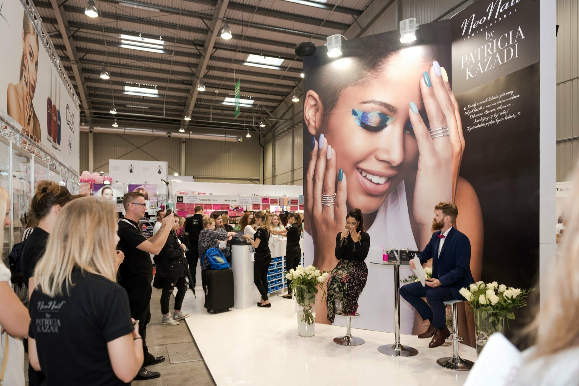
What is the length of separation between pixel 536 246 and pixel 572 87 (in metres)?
5.00

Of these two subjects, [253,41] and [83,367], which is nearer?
[83,367]

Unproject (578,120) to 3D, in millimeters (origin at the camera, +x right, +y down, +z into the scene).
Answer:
(4946, -1250, 6832)

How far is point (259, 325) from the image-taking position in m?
5.10

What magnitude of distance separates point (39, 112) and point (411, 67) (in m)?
4.45

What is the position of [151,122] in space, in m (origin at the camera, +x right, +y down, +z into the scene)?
(-7.06, -3.62, 20.45)

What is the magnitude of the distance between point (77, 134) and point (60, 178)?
4.18 m

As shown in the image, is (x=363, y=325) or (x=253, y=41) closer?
(x=363, y=325)

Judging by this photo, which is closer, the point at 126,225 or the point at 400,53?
the point at 126,225

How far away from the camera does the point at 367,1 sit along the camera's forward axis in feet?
31.3

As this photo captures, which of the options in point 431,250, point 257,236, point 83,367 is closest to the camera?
point 83,367

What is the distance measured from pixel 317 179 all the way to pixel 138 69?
10.3 m

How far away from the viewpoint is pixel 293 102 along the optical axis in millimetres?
16703

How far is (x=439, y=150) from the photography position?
457 centimetres

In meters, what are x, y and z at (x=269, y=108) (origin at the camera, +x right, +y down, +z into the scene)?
(-0.92, -3.96, 18.62)

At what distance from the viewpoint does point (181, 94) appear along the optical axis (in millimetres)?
15984

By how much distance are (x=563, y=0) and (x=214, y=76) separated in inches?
414

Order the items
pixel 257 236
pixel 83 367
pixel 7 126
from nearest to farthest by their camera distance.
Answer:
pixel 83 367
pixel 7 126
pixel 257 236

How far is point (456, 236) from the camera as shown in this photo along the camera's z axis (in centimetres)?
369

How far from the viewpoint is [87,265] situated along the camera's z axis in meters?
1.33

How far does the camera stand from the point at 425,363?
3.80 metres

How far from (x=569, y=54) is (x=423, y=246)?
5045 millimetres

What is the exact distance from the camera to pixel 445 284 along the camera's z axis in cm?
364
